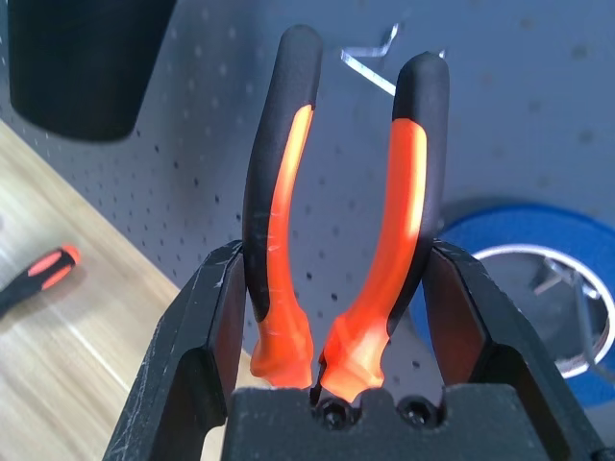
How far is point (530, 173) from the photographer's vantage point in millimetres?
183

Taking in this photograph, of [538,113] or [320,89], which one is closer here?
[538,113]

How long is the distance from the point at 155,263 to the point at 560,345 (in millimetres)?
356

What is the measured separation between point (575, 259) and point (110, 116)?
24.4cm

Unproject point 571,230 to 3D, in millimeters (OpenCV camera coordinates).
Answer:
(125, 1, 176)

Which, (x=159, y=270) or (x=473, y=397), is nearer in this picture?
(x=473, y=397)

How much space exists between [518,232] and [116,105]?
0.705 ft

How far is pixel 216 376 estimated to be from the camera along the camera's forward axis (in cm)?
8.9

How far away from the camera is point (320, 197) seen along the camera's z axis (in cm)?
25.5

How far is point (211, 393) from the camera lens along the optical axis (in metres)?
0.091

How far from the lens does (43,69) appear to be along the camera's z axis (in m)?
0.180

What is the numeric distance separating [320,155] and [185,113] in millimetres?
121

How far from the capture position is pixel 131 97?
201 millimetres

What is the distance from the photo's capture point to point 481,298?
95 millimetres

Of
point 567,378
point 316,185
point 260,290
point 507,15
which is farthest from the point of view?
point 316,185

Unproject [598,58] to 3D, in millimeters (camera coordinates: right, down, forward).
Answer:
(120, -69, 155)

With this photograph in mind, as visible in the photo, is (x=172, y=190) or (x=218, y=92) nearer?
(x=218, y=92)

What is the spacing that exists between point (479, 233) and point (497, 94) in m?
0.068

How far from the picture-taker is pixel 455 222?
0.689 ft

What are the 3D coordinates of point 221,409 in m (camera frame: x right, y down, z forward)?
(-0.020, 0.045, 0.094)

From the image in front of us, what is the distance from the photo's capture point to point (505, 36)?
6.63 inches

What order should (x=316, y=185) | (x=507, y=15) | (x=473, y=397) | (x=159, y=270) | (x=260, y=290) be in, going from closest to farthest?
(x=473, y=397) < (x=260, y=290) < (x=507, y=15) < (x=316, y=185) < (x=159, y=270)

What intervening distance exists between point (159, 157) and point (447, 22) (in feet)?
0.819
